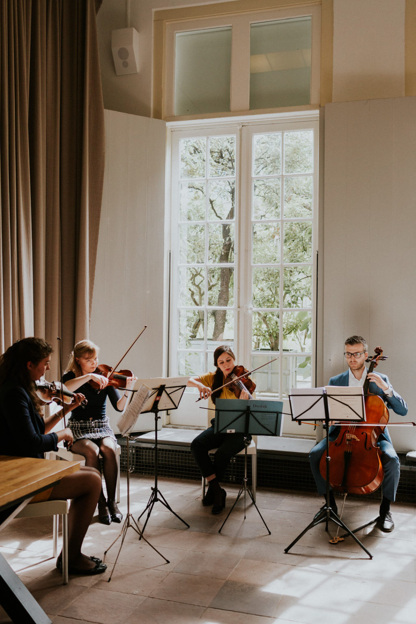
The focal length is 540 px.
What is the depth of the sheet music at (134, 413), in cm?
274.8
